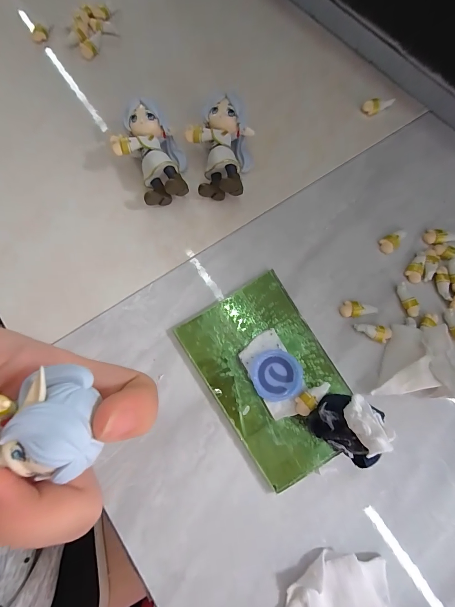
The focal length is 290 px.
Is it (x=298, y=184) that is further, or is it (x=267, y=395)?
(x=298, y=184)

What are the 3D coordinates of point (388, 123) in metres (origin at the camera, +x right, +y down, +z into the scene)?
(0.119, -0.132, 0.213)

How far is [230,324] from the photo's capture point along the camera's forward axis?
0.548 ft

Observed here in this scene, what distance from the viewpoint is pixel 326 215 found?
0.190 m

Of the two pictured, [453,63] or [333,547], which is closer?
[333,547]

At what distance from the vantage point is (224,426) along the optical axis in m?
0.157

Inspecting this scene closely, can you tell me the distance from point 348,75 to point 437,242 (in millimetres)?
143

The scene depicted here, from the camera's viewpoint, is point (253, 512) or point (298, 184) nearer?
point (253, 512)

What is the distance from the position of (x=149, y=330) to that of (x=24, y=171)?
0.447ft

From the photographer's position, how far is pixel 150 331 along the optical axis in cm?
16.9

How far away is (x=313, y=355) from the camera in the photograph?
6.47 inches

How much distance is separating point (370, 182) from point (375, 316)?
9.3 cm

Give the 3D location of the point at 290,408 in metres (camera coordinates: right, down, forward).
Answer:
(0.034, 0.056, 0.154)

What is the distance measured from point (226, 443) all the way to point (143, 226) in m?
0.138

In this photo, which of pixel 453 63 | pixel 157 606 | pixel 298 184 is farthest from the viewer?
pixel 453 63

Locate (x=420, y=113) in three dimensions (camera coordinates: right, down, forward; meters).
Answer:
(0.145, -0.142, 0.216)

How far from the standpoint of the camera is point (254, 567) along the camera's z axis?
0.142 metres

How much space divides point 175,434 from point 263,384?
5.4 centimetres

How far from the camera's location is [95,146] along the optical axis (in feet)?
0.637

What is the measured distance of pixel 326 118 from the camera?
20.6cm

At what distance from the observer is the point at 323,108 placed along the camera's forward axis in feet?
0.674

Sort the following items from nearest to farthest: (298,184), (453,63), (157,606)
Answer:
(157,606) < (298,184) < (453,63)

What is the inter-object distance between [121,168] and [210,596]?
0.800 ft
